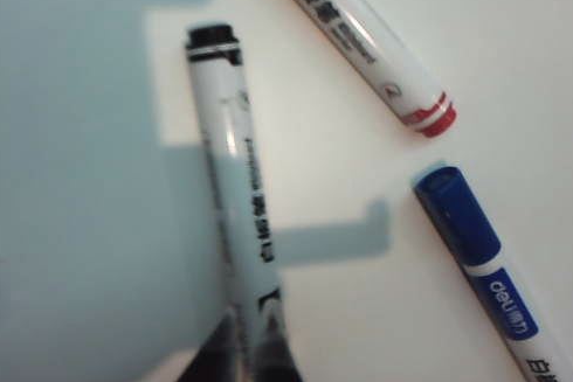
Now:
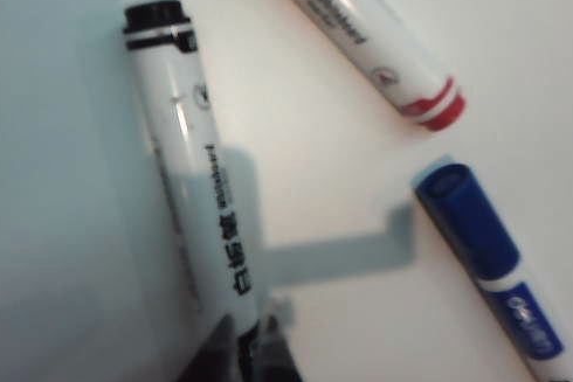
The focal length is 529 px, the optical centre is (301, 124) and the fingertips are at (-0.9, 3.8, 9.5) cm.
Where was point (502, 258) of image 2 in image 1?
[485, 247]
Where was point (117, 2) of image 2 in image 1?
[179, 24]
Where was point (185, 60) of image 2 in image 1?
[233, 71]
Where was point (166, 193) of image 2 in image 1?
[211, 176]
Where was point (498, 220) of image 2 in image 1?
[482, 213]
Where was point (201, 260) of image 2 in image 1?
[236, 232]
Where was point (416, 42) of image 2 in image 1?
[416, 63]
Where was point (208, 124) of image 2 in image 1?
[247, 122]
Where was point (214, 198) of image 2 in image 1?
[249, 182]
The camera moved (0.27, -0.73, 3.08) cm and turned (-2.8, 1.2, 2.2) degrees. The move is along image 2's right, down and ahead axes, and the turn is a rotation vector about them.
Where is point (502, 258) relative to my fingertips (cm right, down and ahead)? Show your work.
Same point in image 1: (485, 247)
Lens distortion: small
Without the rotation = (485, 247) rotated by (2.8, -1.2, -2.2) degrees = (475, 212)
Parallax in y = 212 - 258 = -46 px
Pixels from centre = 212 - 124 = 88 px
Depth = (focal length * move down - pixels from centre * move ahead) / parallax = (529 * (-0.73) - 88 * 3.08) / (-46) = (-386.17 - 271.04) / (-46) = -657.21 / (-46) = 14.3 cm
Right of the camera = (x - centre x) * depth / focal length = (502 - 301) * 14.3 / 529 = 5.4 cm
Down from the camera = (y - centre y) * depth / focal length = (258 - 124) * 14.3 / 529 = 3.6 cm
Offset = (right, down, depth) - fingertips = (5.4, 3.6, 14.3) - (-0.9, 3.8, 9.5) = (6.3, -0.2, 4.8) cm
Between the fingers? no
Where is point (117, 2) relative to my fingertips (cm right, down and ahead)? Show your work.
Same point in image 1: (179, 24)
Lens distortion: small
Without the rotation = (179, 24) rotated by (2.8, -1.2, -2.2) degrees = (162, 1)
Parallax in x = 162 - 117 = 45 px
Pixels from centre = 162 - 301 = -139 px
Depth = (focal length * move right - pixels from centre * move ahead) / parallax = (529 * 0.27 - (-139) * 3.08) / 45 = (142.83 - (-428.12)) / 45 = 570.95 / 45 = 12.7 cm
Right of the camera = (x - centre x) * depth / focal length = (117 - 301) * 12.7 / 529 = -4.4 cm
Down from the camera = (y - centre y) * depth / focal length = (2 - 124) * 12.7 / 529 = -2.9 cm
Offset = (right, down, depth) - fingertips = (-4.4, -2.9, 12.7) - (-0.9, 3.8, 9.5) = (-3.5, -6.7, 3.2) cm
Between the fingers? no
